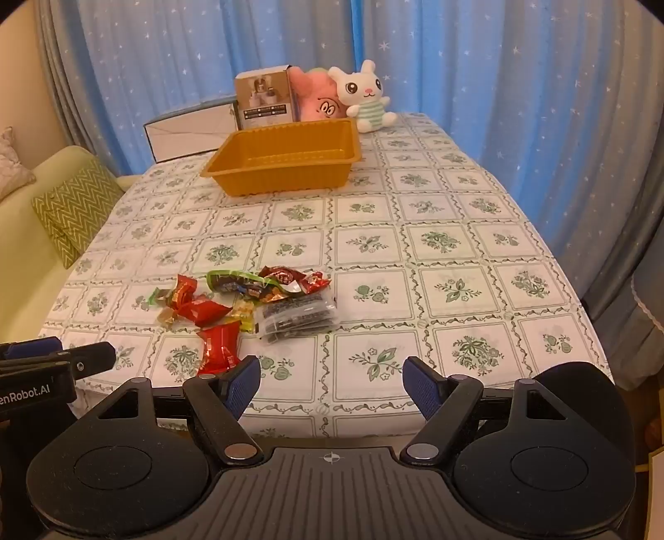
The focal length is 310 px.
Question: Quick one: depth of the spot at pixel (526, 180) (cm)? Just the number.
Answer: 90

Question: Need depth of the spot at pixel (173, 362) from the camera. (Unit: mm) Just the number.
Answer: 304

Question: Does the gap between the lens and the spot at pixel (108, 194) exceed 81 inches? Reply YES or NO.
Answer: NO

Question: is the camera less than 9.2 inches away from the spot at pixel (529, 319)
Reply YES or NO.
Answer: NO

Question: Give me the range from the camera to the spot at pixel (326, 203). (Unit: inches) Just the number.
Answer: 19

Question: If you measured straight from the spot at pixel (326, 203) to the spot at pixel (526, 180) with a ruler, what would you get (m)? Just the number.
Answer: 0.84

